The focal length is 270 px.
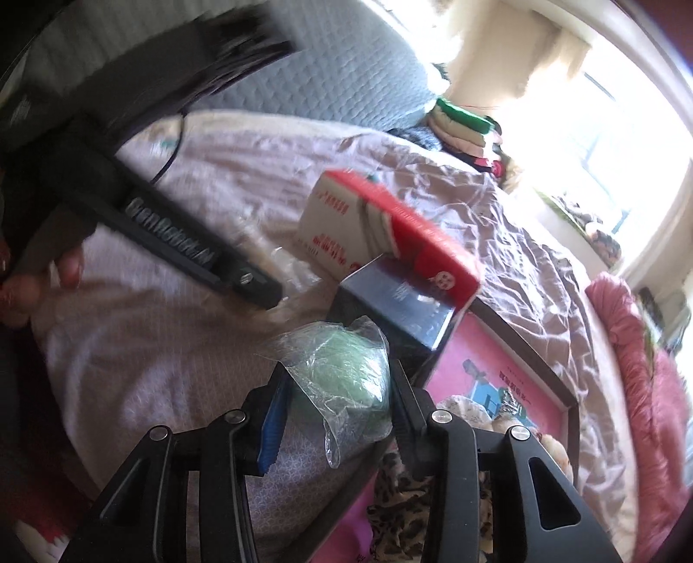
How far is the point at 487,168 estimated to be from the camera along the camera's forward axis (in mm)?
1559

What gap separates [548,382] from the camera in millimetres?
244

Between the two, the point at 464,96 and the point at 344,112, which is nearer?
the point at 344,112

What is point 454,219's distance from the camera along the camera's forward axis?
488mm

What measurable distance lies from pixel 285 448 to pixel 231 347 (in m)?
0.074

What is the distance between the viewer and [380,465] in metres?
0.111

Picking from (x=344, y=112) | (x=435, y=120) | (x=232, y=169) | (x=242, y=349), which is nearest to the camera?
(x=242, y=349)

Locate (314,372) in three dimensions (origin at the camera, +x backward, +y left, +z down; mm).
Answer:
(-96, 10, 28)

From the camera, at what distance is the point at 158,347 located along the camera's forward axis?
0.459 feet

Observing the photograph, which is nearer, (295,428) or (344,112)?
(295,428)

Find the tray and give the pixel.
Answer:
(571,411)

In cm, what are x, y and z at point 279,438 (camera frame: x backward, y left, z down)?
(-8.3, 2.2, 5.0)

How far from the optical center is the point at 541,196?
6.827 ft

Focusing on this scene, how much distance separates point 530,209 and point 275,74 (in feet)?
9.041

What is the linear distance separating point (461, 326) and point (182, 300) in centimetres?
25.7

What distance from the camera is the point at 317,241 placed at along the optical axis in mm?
254

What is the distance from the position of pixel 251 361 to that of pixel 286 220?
17.7 centimetres

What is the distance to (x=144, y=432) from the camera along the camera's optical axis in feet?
0.346
